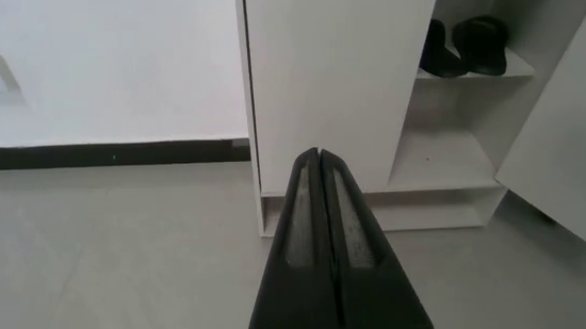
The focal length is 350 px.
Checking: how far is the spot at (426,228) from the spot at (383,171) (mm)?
223 millimetres

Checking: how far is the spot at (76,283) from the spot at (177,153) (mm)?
356 millimetres

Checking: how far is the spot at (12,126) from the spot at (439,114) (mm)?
984 millimetres

